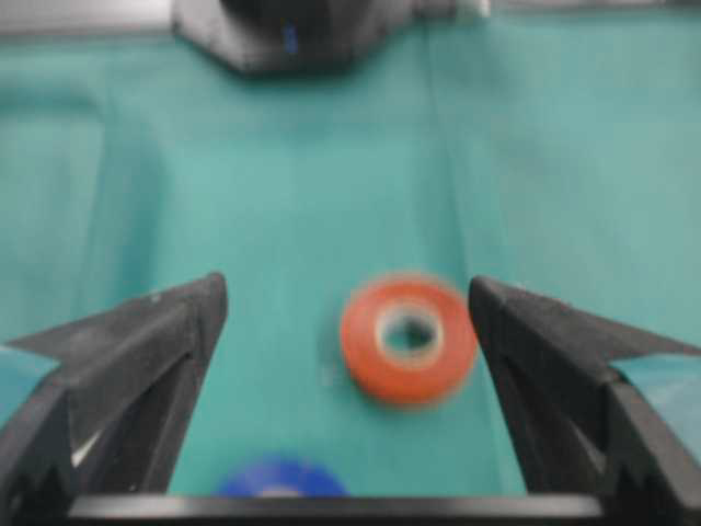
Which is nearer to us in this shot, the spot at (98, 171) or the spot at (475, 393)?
spot at (475, 393)

